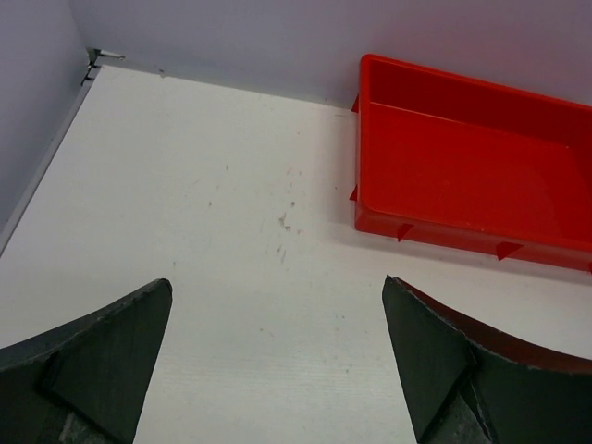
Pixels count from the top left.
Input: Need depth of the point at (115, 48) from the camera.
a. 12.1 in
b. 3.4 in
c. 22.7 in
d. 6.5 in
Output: c.
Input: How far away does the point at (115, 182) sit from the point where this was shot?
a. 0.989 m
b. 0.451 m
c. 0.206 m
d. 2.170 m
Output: b.
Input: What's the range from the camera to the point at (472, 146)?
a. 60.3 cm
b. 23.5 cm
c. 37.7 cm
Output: a.
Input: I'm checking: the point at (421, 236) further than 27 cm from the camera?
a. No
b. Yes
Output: b.
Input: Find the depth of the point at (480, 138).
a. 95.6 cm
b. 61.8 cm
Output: b.
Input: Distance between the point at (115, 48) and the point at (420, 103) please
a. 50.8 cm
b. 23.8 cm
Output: a.
